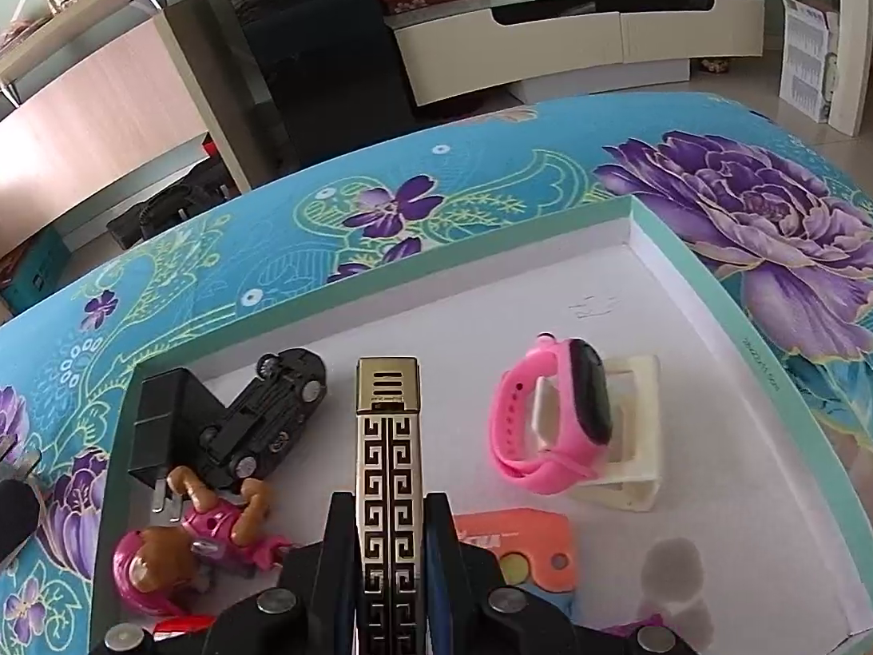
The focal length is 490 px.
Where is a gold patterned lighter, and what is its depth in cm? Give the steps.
Location: (386, 458)
Opposite edges: (357, 522), (422, 521)
Apparent span = sqrt((422 - 357)**2 + (522 - 521)**2) = 65 px
True span ~ 1.4 cm
Distance from the camera = focal length * true span / apparent span = 490 * 1.4 / 65 = 10.6 cm
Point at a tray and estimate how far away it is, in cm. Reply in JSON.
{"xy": [755, 552], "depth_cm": 13.2}
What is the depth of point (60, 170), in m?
1.168
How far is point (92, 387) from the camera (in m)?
0.303
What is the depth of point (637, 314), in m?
0.210
